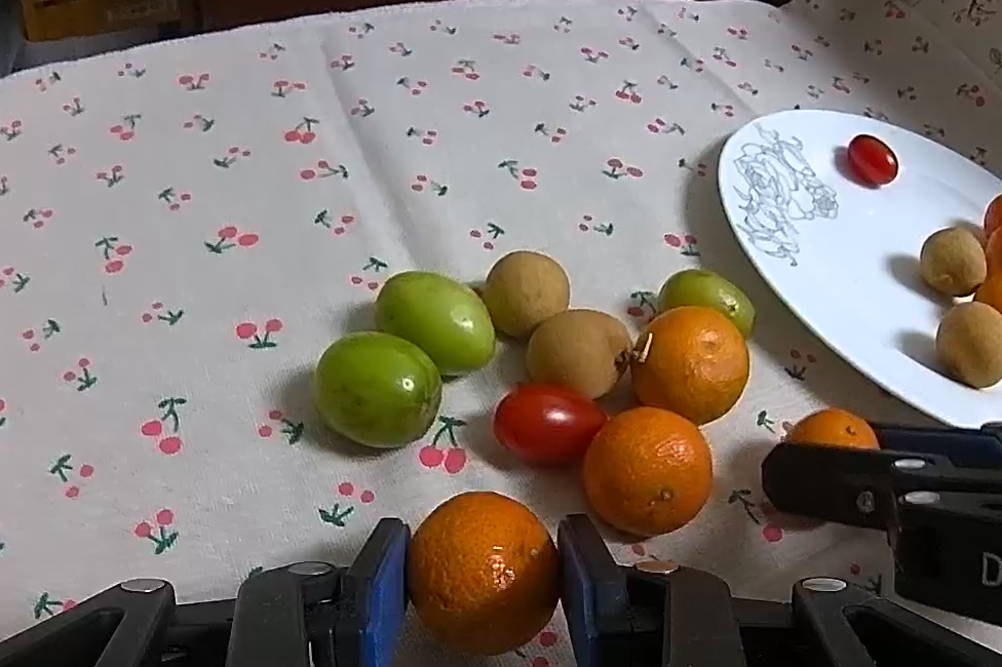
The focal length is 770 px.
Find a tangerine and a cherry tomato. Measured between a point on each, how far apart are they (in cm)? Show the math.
Tangerine: pixel (645, 473), depth ≈ 17.7 cm
Cherry tomato: pixel (542, 422), depth ≈ 19.3 cm
Difference in the image plane ≈ 2.6 cm
Depth difference = 19.3 − 17.7 = 1.6 cm
Distance = √(difference in the image plane² + depth difference²) = √(2.6² + 1.6²) = 3.1 cm
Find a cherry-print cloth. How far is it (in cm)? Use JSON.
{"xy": [80, 292], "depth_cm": 22.3}
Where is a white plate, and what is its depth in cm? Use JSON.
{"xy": [834, 246], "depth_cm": 28.0}
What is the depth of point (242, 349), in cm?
21.7
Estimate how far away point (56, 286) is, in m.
0.223
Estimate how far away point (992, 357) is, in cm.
22.2
